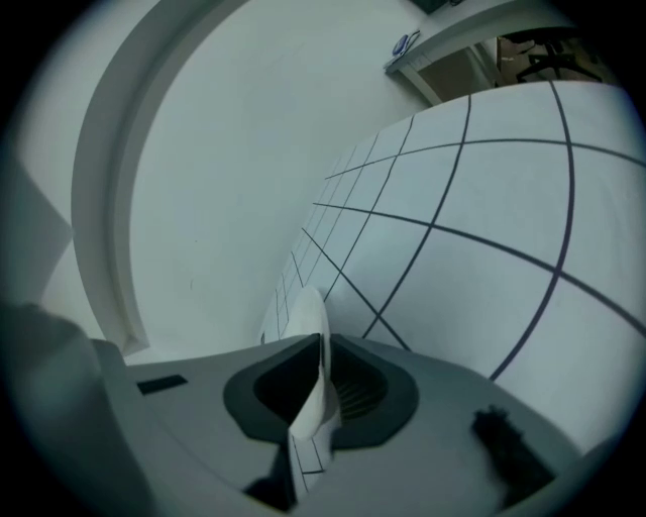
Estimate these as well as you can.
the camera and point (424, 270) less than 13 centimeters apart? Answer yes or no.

Yes.

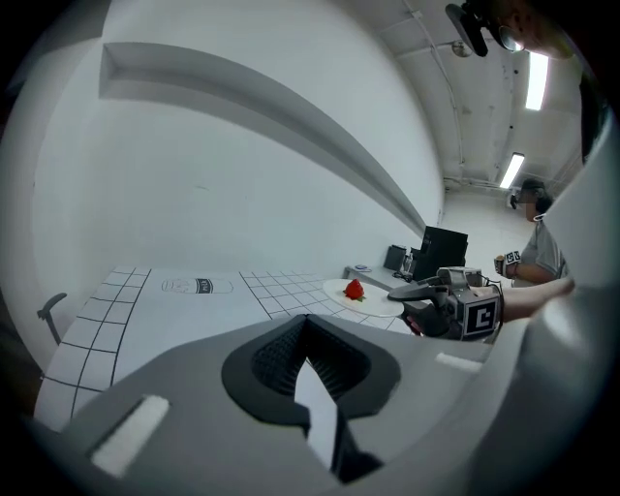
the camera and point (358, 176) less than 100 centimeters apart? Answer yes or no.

Yes.

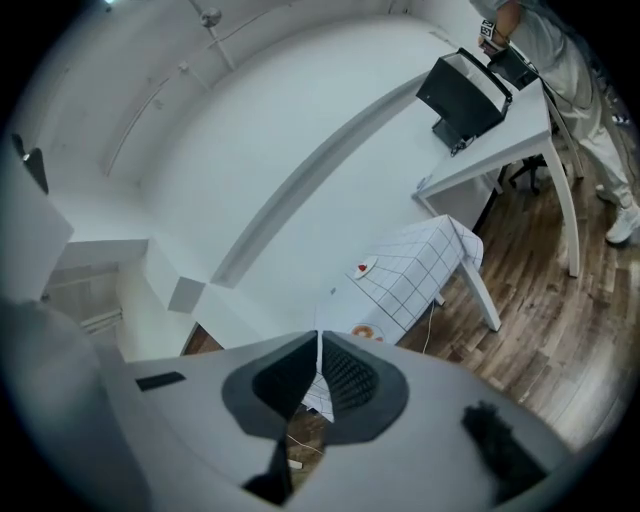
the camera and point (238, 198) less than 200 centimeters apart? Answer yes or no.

Yes.

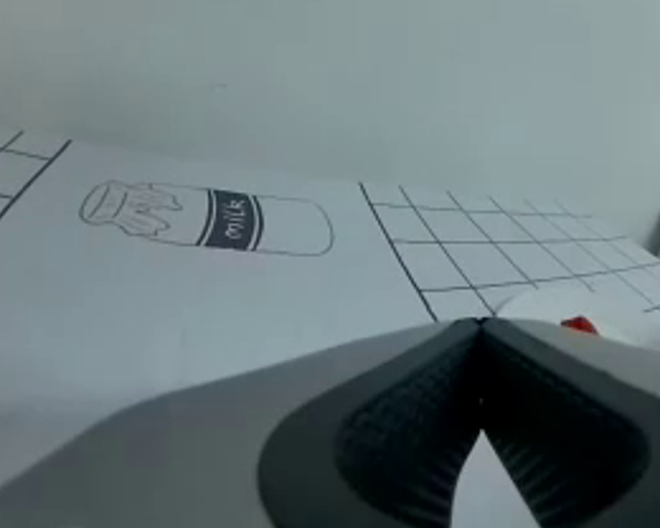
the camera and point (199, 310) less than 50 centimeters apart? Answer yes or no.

Yes.

